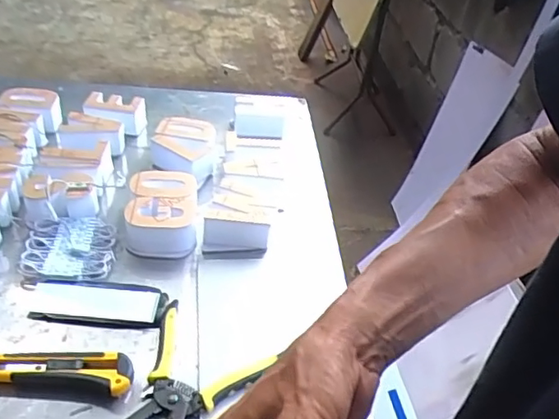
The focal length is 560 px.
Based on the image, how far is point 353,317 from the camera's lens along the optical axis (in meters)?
0.328

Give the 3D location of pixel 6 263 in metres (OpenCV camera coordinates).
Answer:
(-0.318, 0.063, 0.659)

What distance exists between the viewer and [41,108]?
2.748 feet

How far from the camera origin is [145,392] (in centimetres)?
54.5

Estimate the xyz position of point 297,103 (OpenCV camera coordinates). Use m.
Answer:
(0.031, -0.190, 1.007)

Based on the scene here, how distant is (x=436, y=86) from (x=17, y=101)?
1811 millimetres

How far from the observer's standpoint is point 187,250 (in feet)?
2.279

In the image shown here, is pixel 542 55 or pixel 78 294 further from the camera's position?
pixel 78 294

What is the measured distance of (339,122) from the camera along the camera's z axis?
7.885 ft

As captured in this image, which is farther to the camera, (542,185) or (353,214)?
(353,214)

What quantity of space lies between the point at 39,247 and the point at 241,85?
2.190m

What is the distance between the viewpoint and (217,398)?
1.760ft

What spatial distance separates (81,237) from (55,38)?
90.99 inches

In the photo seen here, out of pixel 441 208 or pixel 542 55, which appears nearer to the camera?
pixel 542 55

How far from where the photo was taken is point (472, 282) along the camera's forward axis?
374mm

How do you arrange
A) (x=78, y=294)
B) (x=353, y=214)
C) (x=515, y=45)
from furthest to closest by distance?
(x=353, y=214)
(x=515, y=45)
(x=78, y=294)

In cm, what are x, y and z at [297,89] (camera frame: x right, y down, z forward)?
(9.2, -59.2, 279.7)

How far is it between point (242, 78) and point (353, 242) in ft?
4.058

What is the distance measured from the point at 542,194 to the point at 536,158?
2.7cm

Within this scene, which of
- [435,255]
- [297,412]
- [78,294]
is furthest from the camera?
[78,294]

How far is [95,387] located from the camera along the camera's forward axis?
53.4cm

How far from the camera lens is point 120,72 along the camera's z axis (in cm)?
258.5

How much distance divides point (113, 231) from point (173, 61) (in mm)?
2094
